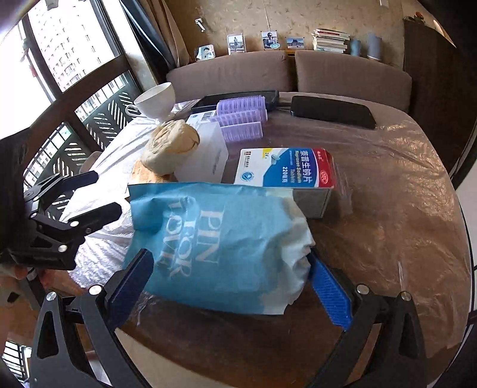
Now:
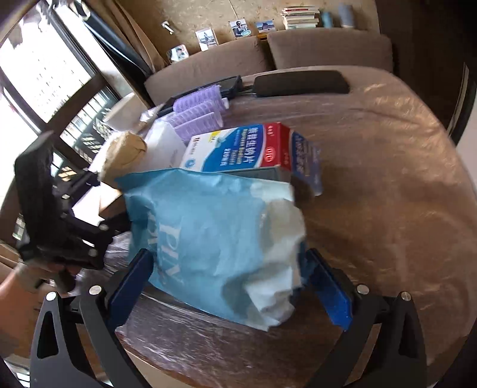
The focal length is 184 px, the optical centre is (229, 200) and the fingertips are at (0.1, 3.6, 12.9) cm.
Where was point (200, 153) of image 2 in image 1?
[256, 168]
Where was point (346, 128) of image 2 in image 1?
[369, 161]
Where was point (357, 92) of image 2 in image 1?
[381, 129]
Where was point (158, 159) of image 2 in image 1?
[206, 155]
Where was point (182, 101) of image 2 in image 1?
[226, 103]
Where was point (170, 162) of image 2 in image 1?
[215, 160]
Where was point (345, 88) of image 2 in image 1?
[372, 124]
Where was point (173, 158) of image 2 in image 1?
[218, 157]
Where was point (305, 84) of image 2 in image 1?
[338, 113]
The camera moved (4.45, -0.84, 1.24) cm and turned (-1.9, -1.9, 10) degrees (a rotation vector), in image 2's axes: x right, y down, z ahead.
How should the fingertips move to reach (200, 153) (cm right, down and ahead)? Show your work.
Same point in image 1: (256, 168)
Lens distortion: small
Corrected for the turn = (256, 168) rotated by (1.9, 1.9, -10) degrees = (256, 157)
Parallax in x = 256 - 200 = 56 px
Pixels from centre = 256 - 229 = 27 px
Depth = (focal length · move right - pixels from centre · move ahead) / parallax = (184 · 4.45 - 27 · 1.24) / 56 = (818.8 - 33.48) / 56 = 785.32 / 56 = 14.0 cm
Right of the camera ≈ -2.3 cm
Down from the camera ≈ -3.7 cm
Offset = (right, down, depth) - fingertips = (-2.3, -3.7, 14.0) - (0.1, 3.6, 12.9) = (-2.4, -7.3, 1.1) cm
If I closed now, would that point be between the fingertips? no
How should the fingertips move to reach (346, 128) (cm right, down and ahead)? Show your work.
Same point in image 1: (369, 161)
Lens distortion: too large to triangulate
Depth by eye ≈ 15.6 cm
Right of the camera ≈ 12.4 cm
Down from the camera ≈ -7.7 cm
Offset = (right, down, depth) - fingertips = (12.4, -7.7, 15.6) - (0.1, 3.6, 12.9) = (12.3, -11.3, 2.7) cm
If I closed now, would that point be between the fingertips? no
